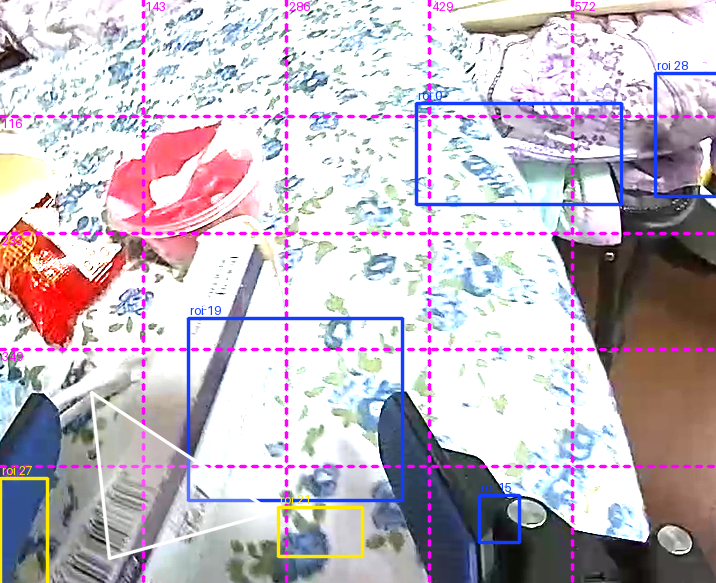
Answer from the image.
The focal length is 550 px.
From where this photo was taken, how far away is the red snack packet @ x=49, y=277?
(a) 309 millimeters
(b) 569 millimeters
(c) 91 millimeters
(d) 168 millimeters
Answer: (d) 168 millimeters
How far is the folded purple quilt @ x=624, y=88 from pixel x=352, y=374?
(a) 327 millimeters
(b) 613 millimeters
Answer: (a) 327 millimeters
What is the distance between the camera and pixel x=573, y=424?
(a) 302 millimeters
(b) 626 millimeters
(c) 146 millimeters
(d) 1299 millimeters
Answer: (c) 146 millimeters
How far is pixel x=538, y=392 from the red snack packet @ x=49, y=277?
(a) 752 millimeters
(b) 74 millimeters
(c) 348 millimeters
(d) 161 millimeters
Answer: (d) 161 millimeters
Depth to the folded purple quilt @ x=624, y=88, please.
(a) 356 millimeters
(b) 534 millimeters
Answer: (a) 356 millimeters
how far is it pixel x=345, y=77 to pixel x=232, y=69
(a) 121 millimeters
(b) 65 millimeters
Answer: (b) 65 millimeters
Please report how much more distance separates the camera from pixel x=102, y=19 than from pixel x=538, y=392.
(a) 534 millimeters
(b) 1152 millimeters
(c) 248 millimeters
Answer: (a) 534 millimeters
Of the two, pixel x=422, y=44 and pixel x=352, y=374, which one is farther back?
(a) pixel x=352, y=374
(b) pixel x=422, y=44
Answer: (b) pixel x=422, y=44
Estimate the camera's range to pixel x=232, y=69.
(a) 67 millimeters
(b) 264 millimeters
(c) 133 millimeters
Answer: (b) 264 millimeters
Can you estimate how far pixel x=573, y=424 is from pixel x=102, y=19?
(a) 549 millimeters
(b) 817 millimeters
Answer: (b) 817 millimeters
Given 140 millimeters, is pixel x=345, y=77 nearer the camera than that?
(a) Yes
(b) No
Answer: (b) No
